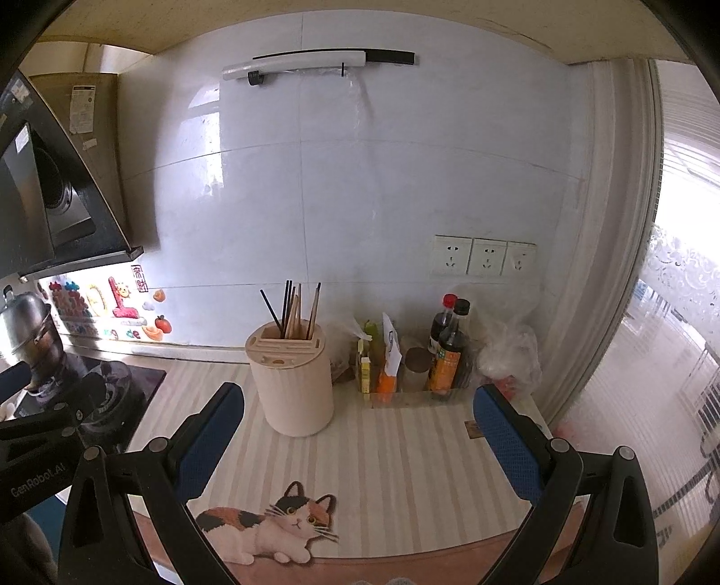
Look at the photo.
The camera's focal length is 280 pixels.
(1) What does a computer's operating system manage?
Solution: Its hardware and running programs
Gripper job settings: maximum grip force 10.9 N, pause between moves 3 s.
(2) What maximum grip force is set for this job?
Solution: 10.9 N
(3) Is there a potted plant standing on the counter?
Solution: No, there is no potted plant on the counter.
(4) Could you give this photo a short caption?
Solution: Gripper facing a tidy kitchen counter
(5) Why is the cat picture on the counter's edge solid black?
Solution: It isn't; it's white, orange and black.
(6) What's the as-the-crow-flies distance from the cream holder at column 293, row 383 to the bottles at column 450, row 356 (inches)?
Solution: 12.3 inches
